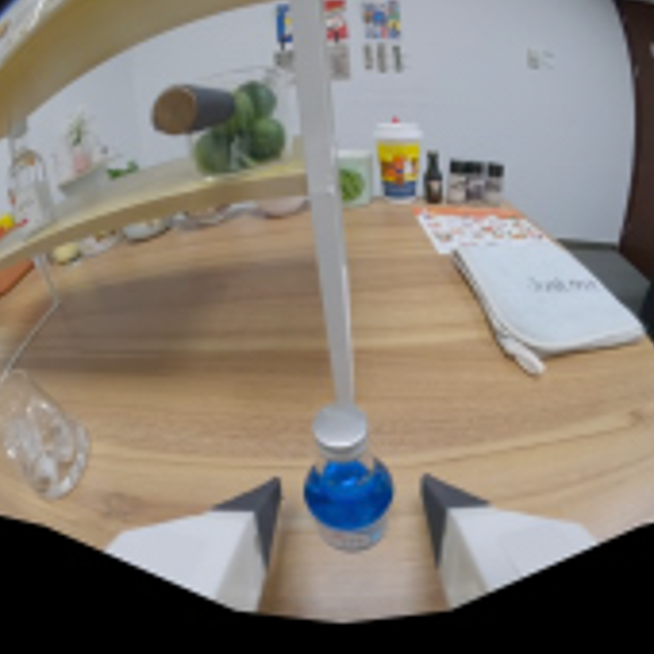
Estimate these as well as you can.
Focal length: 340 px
what depth is point column 505, row 186 at
Answer in m. Round it. Just the number.

1.8

In terms of distance to the camera, which is greater: point column 371, row 75 or point column 359, row 221?

point column 371, row 75

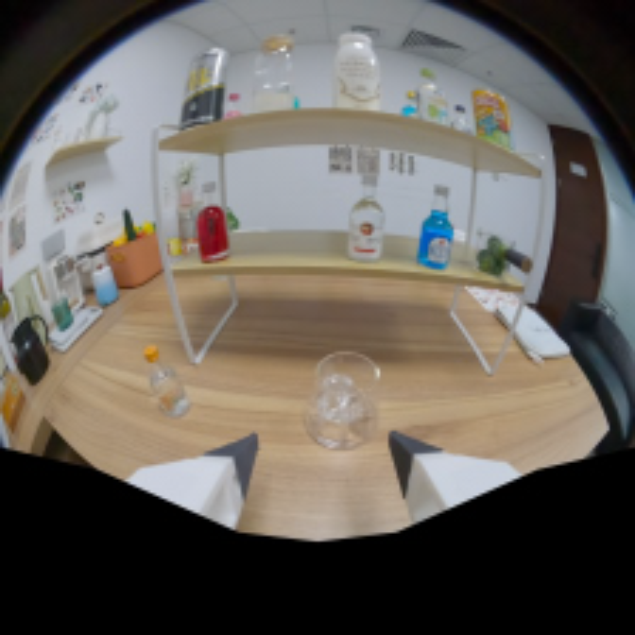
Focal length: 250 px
what depth is point column 245, row 420 at
Answer in m. Round it. Just the number.

0.3

In terms of distance to the camera, which is greater: point column 412, row 131 or point column 301, row 191?

point column 301, row 191

